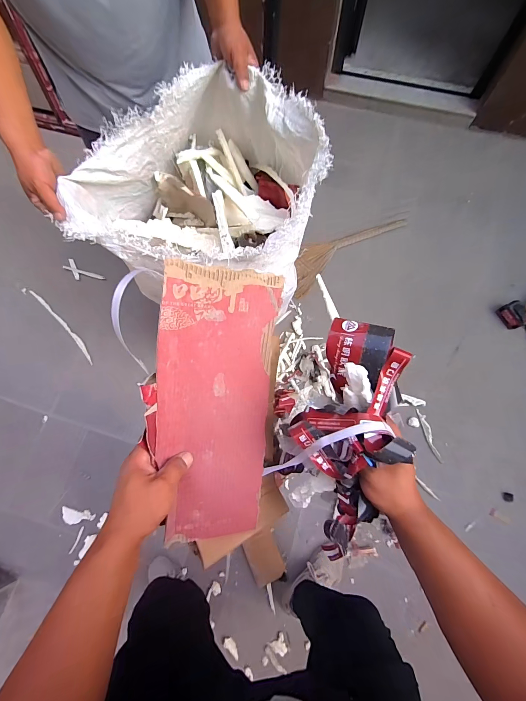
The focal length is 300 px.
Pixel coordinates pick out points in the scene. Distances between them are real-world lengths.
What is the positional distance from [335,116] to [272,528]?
7.742ft

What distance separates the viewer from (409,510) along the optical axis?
15.29 inches

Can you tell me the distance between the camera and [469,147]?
165.2 centimetres

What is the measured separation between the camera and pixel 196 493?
1.463 ft

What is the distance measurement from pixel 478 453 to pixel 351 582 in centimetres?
78.1

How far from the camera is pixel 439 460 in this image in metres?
1.279

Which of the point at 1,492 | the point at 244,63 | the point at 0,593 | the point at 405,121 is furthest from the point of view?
the point at 405,121

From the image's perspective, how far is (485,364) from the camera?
142.2 centimetres

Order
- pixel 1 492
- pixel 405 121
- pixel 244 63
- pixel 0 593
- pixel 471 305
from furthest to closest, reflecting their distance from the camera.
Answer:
1. pixel 405 121
2. pixel 471 305
3. pixel 1 492
4. pixel 0 593
5. pixel 244 63

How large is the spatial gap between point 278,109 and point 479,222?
1.359 m

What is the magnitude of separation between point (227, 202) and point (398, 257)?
1.215 metres

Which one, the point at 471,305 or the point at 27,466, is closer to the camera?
the point at 27,466

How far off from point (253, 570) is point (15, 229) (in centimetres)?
201.0

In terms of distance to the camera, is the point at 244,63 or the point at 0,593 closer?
the point at 244,63

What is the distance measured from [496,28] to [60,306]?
8.436 feet

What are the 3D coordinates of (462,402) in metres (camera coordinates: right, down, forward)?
(0.925, 0.243, 1.385)

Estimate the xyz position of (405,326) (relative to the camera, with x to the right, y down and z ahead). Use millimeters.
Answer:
(798, -135, 1664)

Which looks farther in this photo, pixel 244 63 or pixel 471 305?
pixel 471 305

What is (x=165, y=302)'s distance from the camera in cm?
37.0

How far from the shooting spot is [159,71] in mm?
682

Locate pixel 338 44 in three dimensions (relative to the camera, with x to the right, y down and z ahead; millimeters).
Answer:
(436, -1772, 1722)

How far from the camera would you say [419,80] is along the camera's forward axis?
73.63 inches

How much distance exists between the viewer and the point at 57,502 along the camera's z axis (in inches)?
48.73
